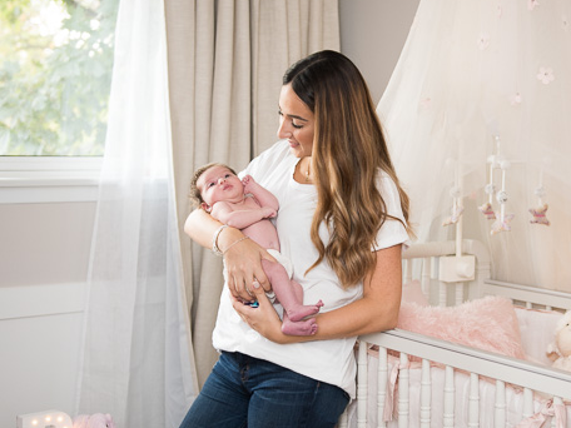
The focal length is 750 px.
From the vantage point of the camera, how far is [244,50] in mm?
2743

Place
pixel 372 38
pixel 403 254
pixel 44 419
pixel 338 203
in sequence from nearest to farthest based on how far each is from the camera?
pixel 338 203 < pixel 44 419 < pixel 403 254 < pixel 372 38

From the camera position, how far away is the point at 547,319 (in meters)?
2.33

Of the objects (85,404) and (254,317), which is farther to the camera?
(85,404)

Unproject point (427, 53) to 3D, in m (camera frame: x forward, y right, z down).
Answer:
(2.18, 0.41, -0.47)

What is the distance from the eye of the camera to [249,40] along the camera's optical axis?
281 centimetres

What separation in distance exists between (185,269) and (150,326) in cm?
23

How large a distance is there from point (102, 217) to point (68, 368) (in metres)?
0.52

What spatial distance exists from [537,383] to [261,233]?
28.0 inches

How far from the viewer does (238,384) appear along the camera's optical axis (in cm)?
184

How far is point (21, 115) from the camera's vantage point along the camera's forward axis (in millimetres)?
2569

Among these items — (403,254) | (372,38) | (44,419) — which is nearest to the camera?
(44,419)

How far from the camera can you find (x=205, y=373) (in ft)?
8.98

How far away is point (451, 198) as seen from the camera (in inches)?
93.3

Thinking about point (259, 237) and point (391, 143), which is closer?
point (259, 237)

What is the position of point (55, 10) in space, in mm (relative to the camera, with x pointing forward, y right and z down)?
(2582, -763, -678)

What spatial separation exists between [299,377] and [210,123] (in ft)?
4.10

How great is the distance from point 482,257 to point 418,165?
1.93ft

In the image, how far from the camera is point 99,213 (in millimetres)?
2525

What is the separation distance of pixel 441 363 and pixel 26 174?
1.54m

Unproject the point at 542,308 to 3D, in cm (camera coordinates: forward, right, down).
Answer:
(250, 87, 32)

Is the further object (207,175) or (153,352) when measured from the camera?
(153,352)

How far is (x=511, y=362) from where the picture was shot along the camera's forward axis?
1.57 m
